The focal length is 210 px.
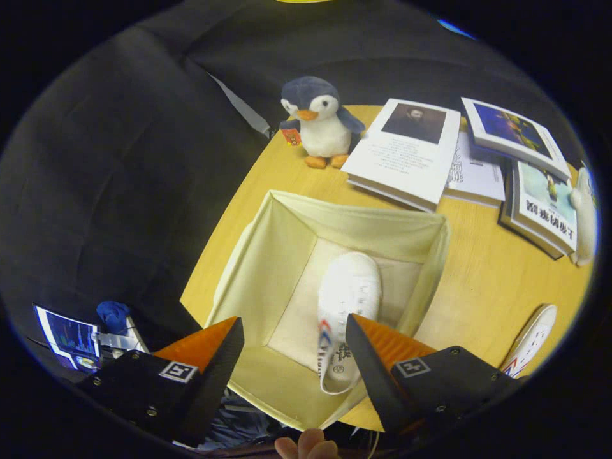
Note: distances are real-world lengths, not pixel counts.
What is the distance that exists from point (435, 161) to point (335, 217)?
0.700 ft

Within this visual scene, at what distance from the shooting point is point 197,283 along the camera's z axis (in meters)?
0.500

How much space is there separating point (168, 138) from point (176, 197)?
31.1 cm

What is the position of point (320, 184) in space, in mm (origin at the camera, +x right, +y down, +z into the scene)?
(35, -118, 467)

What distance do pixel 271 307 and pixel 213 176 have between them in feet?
2.774

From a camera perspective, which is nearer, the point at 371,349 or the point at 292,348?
the point at 371,349

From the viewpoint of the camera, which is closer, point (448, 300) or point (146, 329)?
point (448, 300)

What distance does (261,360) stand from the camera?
25.4 cm

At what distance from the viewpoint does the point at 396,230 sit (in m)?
0.200

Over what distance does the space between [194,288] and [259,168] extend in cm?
45.3

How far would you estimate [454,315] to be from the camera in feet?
0.761

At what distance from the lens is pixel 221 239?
54.7cm

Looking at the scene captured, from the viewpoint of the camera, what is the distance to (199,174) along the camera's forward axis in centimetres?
84.8

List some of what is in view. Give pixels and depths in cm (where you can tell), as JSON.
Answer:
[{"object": "open cream fabric storage box", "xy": [287, 255], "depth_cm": 30.7}, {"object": "plush penguin", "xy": [319, 120], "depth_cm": 33.9}, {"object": "table", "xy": [477, 280]}, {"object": "screen", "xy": [70, 342]}]

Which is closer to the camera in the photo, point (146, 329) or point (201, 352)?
point (201, 352)

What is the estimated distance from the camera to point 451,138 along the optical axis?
278 millimetres

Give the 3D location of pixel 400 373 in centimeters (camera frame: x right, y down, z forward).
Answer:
(4.1, 6.7, 6.0)

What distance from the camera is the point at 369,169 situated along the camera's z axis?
12.78 inches
